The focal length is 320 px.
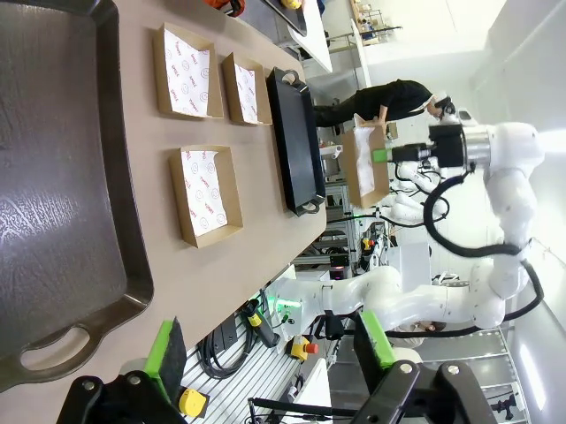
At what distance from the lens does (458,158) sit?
1.713 ft

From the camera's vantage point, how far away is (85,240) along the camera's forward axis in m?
0.301

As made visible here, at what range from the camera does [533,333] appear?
2683 millimetres

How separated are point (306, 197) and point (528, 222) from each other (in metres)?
0.589

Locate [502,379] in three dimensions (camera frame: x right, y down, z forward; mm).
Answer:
(2660, 1904, 2776)

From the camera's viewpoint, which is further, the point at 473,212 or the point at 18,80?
the point at 473,212

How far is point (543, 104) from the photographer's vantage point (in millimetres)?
2060

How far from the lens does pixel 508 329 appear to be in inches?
135.28

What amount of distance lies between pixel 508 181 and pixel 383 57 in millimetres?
3838

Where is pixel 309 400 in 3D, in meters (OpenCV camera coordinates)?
(0.120, 0.697, 1.088)

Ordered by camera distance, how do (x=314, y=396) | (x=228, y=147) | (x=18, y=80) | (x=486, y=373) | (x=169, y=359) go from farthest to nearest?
(x=486, y=373)
(x=314, y=396)
(x=228, y=147)
(x=18, y=80)
(x=169, y=359)

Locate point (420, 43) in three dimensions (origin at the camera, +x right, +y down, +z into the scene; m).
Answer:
(1.839, -2.249, 3.423)

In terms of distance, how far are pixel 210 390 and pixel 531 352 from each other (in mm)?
3870

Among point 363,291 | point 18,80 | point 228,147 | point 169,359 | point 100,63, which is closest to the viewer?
point 169,359

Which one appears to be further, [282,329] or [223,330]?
[282,329]

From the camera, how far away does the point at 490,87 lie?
3139 mm

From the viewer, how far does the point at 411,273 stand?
2.569m

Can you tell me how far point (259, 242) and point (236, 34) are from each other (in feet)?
1.589

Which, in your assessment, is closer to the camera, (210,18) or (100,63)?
(100,63)

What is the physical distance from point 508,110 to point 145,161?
3901 mm

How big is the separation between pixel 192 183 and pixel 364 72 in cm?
379.3

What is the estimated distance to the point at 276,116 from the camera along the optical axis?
77.9cm

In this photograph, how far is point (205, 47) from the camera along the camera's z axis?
49.8 cm
